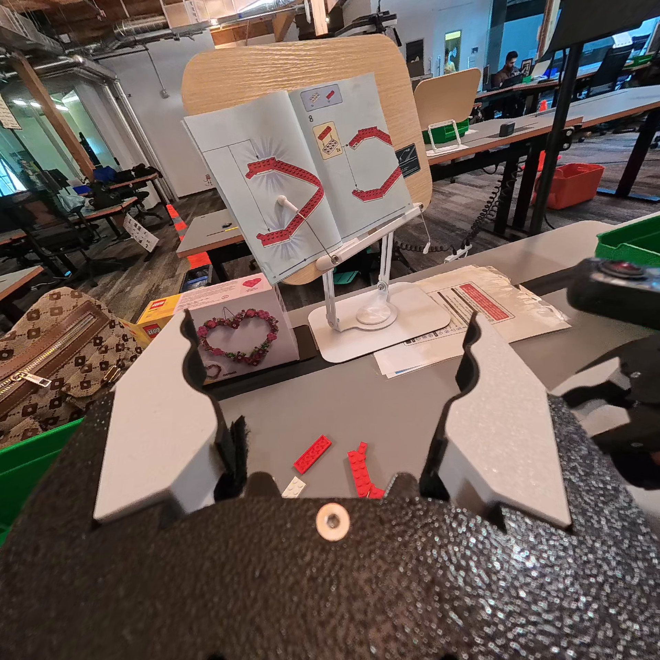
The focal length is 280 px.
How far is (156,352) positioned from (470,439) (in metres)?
0.101

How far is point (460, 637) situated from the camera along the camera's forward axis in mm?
38

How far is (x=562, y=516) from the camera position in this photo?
0.054m

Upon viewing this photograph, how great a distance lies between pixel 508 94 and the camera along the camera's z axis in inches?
187.41

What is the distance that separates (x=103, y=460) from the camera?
0.063m

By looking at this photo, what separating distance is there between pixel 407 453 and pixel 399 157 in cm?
41.3

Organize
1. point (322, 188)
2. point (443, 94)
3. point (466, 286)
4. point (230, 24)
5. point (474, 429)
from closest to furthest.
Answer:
point (474, 429) → point (322, 188) → point (466, 286) → point (443, 94) → point (230, 24)

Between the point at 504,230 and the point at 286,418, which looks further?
the point at 504,230

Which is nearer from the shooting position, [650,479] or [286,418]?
[650,479]

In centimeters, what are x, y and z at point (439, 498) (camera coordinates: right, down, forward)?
(10.5, 16.1, 26.5)

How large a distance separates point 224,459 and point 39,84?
736.4 centimetres

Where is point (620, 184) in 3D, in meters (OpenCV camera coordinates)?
(2.540, -1.274, 2.417)

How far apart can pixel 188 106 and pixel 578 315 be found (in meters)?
0.559

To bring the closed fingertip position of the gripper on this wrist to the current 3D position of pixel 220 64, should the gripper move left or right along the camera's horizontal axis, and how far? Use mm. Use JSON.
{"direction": "left", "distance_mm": 104}

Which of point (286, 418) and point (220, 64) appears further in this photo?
point (286, 418)

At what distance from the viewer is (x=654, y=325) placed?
0.163m

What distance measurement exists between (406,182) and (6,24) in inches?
239.61

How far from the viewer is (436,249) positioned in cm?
230.6

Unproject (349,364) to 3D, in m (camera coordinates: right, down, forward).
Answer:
(0.030, 0.054, 0.431)

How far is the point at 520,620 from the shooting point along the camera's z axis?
40mm

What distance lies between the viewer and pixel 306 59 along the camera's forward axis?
0.310 m

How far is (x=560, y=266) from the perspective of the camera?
1.716 feet

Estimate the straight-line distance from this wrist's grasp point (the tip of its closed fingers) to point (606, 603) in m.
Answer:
0.131

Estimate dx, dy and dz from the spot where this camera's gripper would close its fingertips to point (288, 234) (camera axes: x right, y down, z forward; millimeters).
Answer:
(-48, -95, 169)

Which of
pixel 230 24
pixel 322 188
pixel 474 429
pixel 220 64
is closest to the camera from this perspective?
pixel 474 429

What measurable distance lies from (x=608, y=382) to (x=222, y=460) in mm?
298

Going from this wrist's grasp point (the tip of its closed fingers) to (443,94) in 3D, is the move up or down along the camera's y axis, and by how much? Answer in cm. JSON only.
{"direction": "up", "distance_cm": 122.4}
